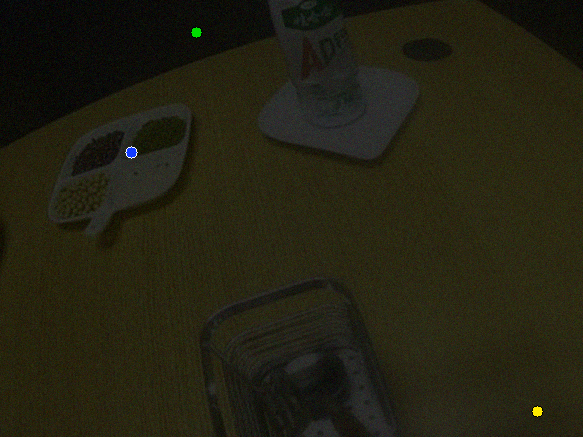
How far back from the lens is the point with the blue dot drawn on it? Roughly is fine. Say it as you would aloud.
fifty centimetres
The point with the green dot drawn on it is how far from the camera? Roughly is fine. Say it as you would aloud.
sixty-three centimetres
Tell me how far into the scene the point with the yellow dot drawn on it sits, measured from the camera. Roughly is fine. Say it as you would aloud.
twenty-three centimetres
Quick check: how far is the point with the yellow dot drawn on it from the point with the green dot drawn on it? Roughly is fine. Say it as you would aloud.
sixty-four centimetres
